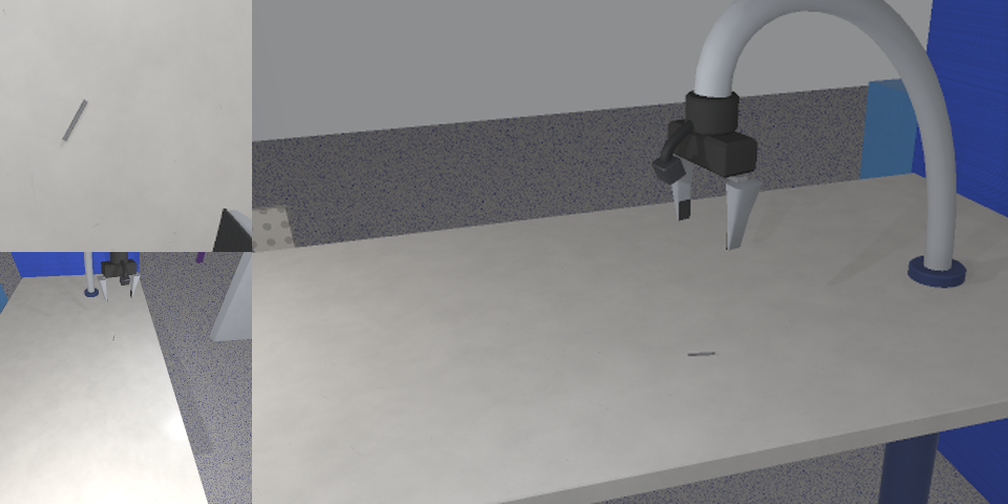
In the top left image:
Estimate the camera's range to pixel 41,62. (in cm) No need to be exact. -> approx. 27 centimeters
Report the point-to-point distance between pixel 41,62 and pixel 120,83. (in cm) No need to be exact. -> approx. 7 centimeters
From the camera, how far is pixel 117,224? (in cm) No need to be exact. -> approx. 32 centimeters
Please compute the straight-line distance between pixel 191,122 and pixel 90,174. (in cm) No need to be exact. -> approx. 10 centimeters
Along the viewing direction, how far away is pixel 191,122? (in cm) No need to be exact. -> approx. 31 centimeters
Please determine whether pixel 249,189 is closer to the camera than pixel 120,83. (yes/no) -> no
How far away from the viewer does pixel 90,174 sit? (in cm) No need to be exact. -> approx. 30 centimeters
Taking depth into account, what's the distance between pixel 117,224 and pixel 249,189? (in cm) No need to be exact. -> approx. 15 centimeters
